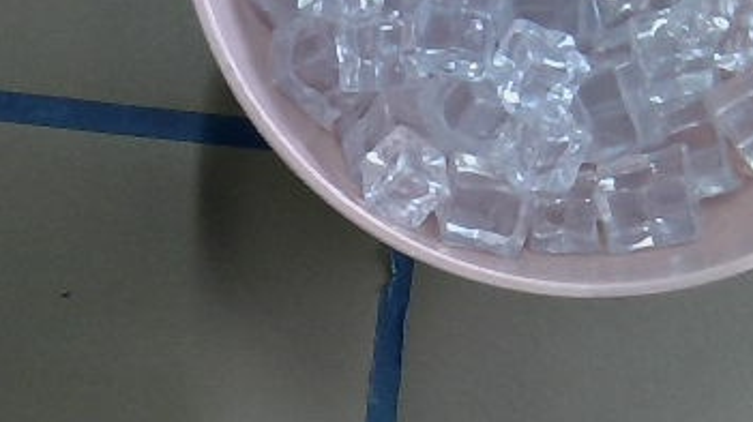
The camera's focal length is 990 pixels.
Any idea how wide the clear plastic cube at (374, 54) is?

Just about 2.0 centimetres.

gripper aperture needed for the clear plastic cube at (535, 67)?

I'd put it at 2.5 centimetres.

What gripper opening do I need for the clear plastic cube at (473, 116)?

I'd estimate 2.3 centimetres.

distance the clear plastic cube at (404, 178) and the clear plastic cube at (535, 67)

Around 4.6 centimetres.

